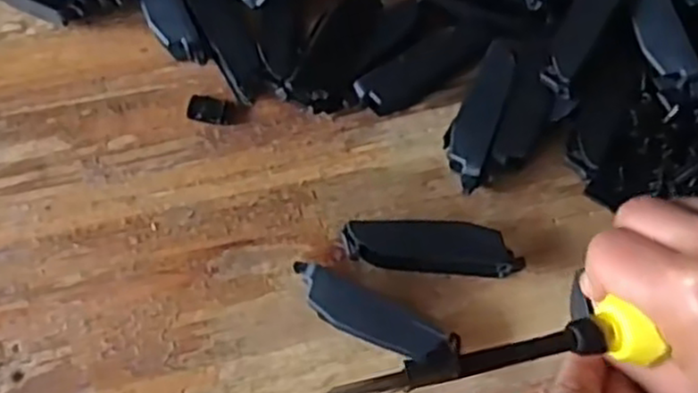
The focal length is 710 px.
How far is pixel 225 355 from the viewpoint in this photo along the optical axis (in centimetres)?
29.3

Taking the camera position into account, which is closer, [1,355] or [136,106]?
[1,355]

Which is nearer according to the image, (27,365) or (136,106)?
(27,365)

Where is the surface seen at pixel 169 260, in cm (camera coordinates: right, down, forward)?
(-7.7, 2.7, 30.7)

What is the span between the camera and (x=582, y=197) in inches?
12.67

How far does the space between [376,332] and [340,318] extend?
0.01 m

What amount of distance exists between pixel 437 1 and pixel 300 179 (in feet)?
0.36

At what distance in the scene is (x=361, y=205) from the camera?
1.051ft

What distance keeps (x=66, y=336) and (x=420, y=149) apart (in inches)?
6.84

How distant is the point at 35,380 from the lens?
287 mm

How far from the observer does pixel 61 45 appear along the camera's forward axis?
0.34 meters

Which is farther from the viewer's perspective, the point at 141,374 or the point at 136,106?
the point at 136,106

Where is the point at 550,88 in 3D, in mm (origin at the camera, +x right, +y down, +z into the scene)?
(90, -48, 320)

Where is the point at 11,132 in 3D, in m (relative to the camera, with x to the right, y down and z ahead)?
(-0.156, -0.029, 0.327)

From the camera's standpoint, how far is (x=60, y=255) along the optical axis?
0.31 m

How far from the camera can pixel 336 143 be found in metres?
0.33

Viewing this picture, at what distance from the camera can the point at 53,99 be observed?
33.3 cm

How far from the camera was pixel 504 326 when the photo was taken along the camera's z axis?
303 millimetres

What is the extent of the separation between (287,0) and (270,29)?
0.063 ft

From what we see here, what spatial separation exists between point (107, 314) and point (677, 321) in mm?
215

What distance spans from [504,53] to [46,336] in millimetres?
234
